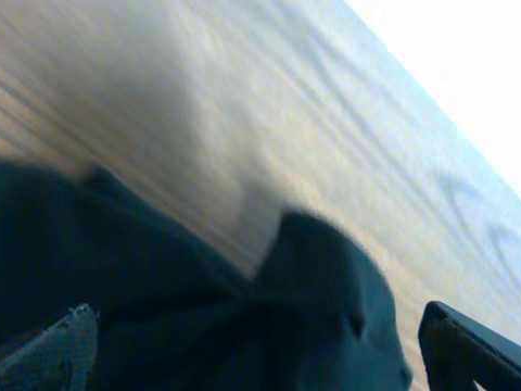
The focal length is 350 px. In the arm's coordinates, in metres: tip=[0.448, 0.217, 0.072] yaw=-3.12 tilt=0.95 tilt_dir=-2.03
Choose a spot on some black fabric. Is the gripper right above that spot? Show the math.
Black fabric: pixel (27, 243)
Spot straight below the gripper: (151, 322)
Offset right in the picture ≈ -0.054 m
Offset up in the picture ≈ 0.029 m
Picture right, in the arm's axes = (cos(yaw), sin(yaw)) = (cos(-3.12), sin(-3.12)) = (-1.000, -0.022)
Picture up, in the arm's axes = (-sin(yaw), cos(yaw)) = (0.022, -1.000)
Move = offset right × picture right + offset up × picture up = -0.054 × (-1.000, -0.022) + 0.029 × (0.022, -1.000) = (0.055, -0.028) m
Target = tip + move = (0.448, 0.217) + (0.055, -0.028) = (0.503, 0.189) m
Length of the move = √(0.055² + (-0.028)²) = 0.062 m
Lined up (within 0.02 m)? 0.062 ≥ 0.02, so no
